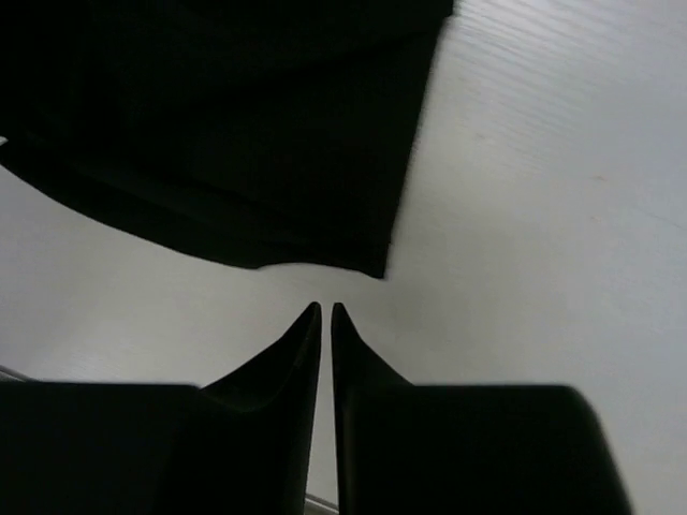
the surface at (x=312, y=393)–the surface at (x=29, y=365) distance ... 33.4 cm
the surface at (x=120, y=353)–the surface at (x=222, y=61) distance ... 22.6 cm
the surface at (x=611, y=401)–the surface at (x=363, y=273) distance ... 17.1 cm
the surface at (x=611, y=401) observed depth ... 25.4 cm
depth order the surface at (x=29, y=365) vs the surface at (x=312, y=393) - farther ... the surface at (x=29, y=365)
depth of the surface at (x=363, y=273) ... 25.4 cm
nearest to cam (the surface at (x=433, y=284)|the surface at (x=222, y=61)) ... the surface at (x=222, y=61)
